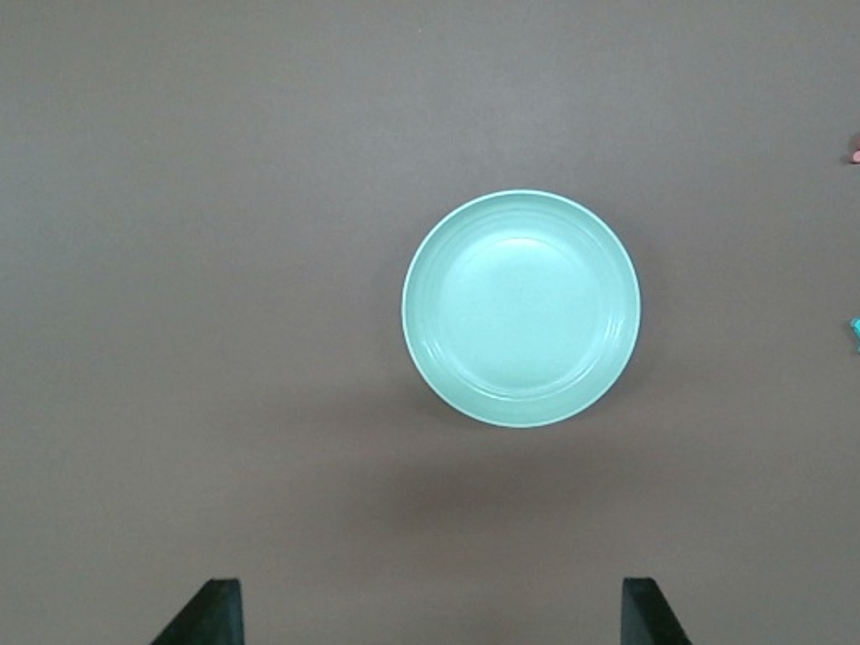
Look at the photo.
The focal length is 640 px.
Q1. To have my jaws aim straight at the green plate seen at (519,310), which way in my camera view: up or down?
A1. Up from the camera's view.

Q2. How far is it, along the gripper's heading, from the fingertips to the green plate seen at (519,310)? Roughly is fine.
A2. 39 centimeters from the fingertips.

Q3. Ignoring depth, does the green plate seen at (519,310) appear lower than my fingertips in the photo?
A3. No.

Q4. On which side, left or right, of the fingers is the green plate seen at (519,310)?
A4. Hmm, right.

